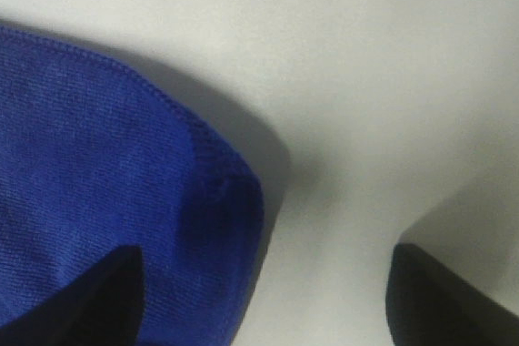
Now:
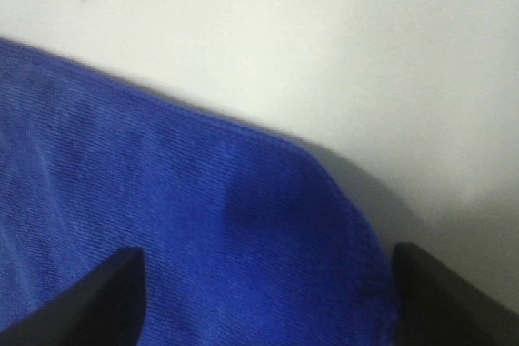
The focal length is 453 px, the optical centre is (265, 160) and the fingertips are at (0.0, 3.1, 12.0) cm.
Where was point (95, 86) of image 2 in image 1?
out of view
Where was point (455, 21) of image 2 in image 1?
out of view
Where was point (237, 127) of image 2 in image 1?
[65, 42]
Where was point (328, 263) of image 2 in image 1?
[173, 172]
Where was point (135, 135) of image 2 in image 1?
out of view
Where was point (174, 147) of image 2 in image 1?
[3, 70]
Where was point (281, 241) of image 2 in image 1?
[125, 157]
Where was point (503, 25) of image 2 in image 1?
out of view
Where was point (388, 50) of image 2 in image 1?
out of view
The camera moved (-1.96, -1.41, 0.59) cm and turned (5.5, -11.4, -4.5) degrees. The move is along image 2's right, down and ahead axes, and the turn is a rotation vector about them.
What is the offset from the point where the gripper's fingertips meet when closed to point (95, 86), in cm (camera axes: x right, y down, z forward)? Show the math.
In image 1: out of view, so can't triangulate
Estimated depth ~ 16.7 cm
Right of the camera = (x - centre x) * depth / focal length = (95 - 265) * 16.7 / 453 = -6.3 cm
Down from the camera = (y - centre y) * depth / focal length = (86 - 160) * 16.7 / 453 = -2.7 cm
From the fingertips = (right, down, depth) - fingertips = (-6.3, -2.7, 16.7) - (0.0, 3.1, 12.0) = (-6.3, -5.8, 4.7) cm
Would closing now pinch that exact spot? no
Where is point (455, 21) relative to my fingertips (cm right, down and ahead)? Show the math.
In image 1: out of view, so can't triangulate
Estimated depth ~ 11.0 cm
Right of the camera = (x - centre x) * depth / focal length = (455 - 265) * 11.0 / 453 = 4.6 cm
Down from the camera = (y - centre y) * depth / focal length = (21 - 160) * 11.0 / 453 = -3.4 cm
From the fingertips = (right, down, depth) - fingertips = (4.6, -3.4, 11.0) - (0.0, 3.1, 12.0) = (4.6, -6.5, -1.0) cm
Would closing now pinch that exact spot? no
